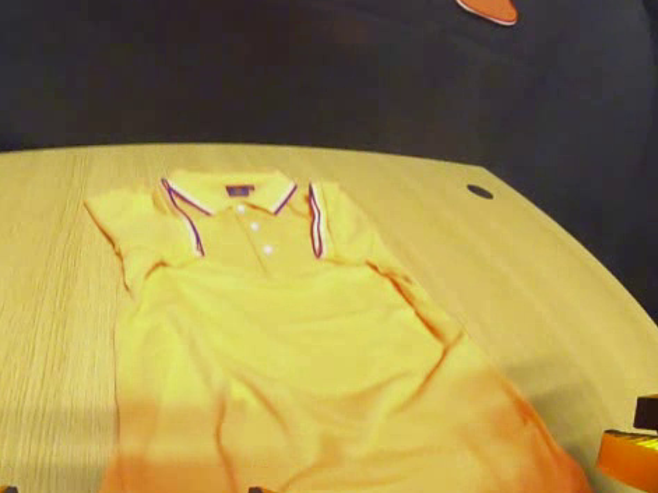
The spot at pixel (133, 182) closer than the spot at pixel (442, 164)?
Answer:
Yes
whats closer to the camera the spot at pixel (189, 305) or the spot at pixel (231, 7)
Tell me briefly.
Answer:
The closer one is the spot at pixel (189, 305).
At what distance from the camera does the spot at pixel (345, 155) appear? Use inches. A rough figure will do. Tell me briefly.
Answer:
About 27 inches from the camera.
